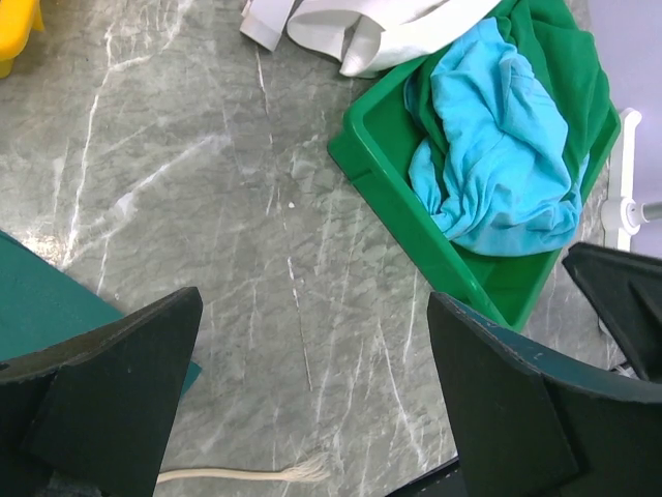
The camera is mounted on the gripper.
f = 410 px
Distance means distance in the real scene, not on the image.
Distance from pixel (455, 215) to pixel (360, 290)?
Approx. 11 centimeters

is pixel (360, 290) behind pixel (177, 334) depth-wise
Yes

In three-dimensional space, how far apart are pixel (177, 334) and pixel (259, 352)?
Approx. 18 centimeters

